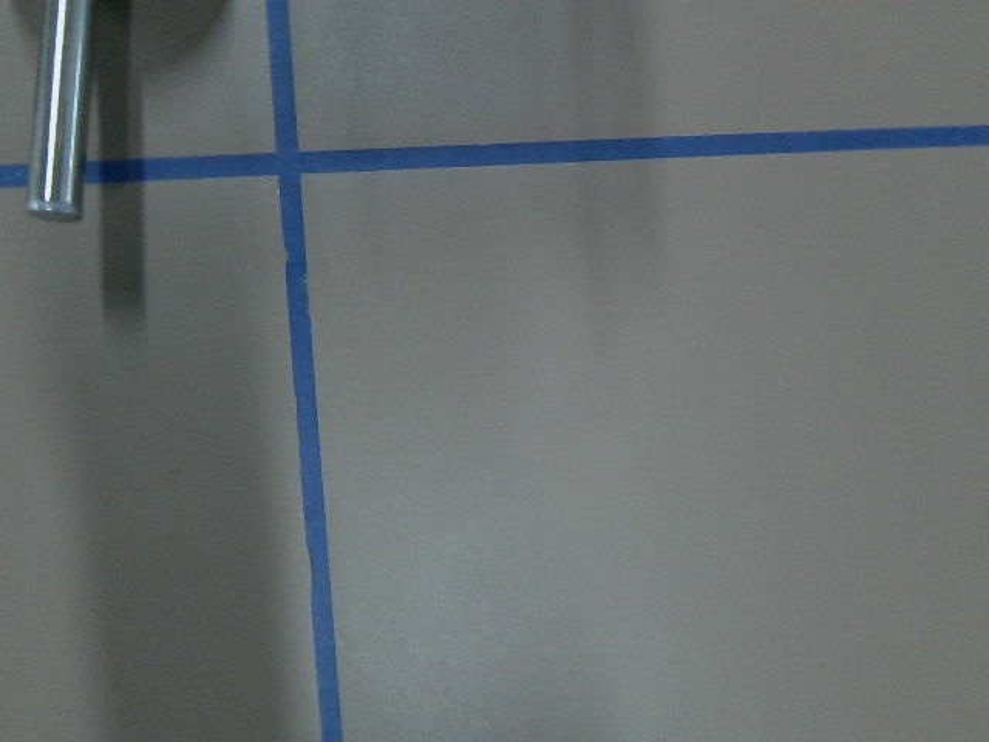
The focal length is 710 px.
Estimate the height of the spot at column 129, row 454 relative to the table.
Its height is 0 millimeters.
